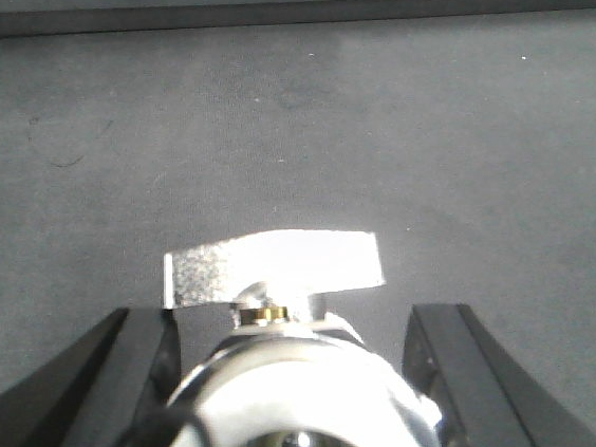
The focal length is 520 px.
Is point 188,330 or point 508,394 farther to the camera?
point 188,330

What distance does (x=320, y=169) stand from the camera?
644 millimetres

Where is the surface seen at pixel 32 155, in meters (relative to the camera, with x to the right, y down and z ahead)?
(-0.329, -0.084, 0.639)

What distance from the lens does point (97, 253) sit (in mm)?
558

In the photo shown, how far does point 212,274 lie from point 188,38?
0.741m

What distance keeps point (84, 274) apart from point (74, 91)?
302 millimetres

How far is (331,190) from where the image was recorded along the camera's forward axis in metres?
0.623

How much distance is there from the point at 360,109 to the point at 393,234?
0.211m

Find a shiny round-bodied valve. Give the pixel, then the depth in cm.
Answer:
(296,405), 8.5 cm

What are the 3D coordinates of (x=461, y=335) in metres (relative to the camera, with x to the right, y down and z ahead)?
(0.030, 0.021, 0.100)

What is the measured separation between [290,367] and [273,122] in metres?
0.623

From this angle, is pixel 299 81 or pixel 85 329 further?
pixel 299 81

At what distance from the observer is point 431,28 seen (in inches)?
32.74

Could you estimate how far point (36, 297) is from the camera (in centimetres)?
52.5

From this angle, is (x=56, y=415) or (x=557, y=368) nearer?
(x=56, y=415)

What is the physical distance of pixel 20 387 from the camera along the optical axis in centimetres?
8.6

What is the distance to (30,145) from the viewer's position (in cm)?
65.0

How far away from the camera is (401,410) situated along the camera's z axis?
8.4 centimetres
